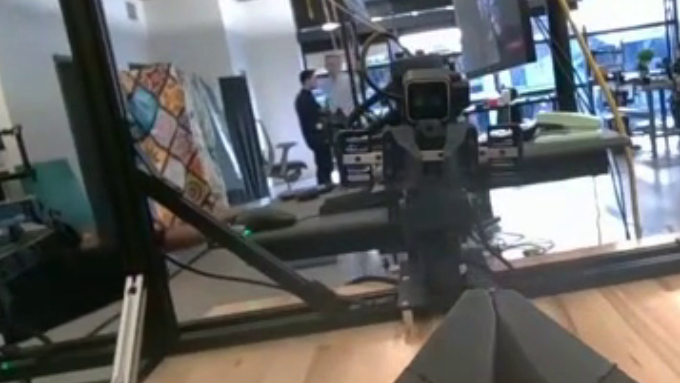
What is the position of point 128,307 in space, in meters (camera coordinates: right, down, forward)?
(-0.241, 0.137, 0.765)

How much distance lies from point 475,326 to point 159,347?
2.513 ft

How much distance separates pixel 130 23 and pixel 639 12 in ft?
14.675

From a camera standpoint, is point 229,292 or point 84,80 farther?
point 229,292

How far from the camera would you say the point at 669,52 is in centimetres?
505.3

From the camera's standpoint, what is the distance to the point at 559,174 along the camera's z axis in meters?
1.041

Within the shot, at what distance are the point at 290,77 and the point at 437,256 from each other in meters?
5.138

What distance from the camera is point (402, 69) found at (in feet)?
2.181

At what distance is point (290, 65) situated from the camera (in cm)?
573.3

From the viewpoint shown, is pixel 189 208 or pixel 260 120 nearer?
pixel 189 208

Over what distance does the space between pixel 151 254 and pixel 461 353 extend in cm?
75.4

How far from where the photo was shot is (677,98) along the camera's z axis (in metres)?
4.906

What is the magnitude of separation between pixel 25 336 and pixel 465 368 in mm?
928

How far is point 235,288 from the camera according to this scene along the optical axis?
0.951m

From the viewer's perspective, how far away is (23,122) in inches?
187.43

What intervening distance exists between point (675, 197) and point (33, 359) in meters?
4.622

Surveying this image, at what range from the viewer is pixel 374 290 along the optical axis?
2.774 ft

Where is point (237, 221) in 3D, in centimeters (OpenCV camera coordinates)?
(-18.7, 5.9, 121.2)

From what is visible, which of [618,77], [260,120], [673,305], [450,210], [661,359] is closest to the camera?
[661,359]

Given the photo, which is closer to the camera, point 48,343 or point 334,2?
point 48,343

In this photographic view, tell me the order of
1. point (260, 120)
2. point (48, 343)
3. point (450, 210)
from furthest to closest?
point (260, 120) → point (48, 343) → point (450, 210)

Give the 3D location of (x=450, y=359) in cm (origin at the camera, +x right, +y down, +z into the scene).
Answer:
(1.4, 2.1, 7.5)

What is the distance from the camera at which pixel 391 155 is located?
0.624 m
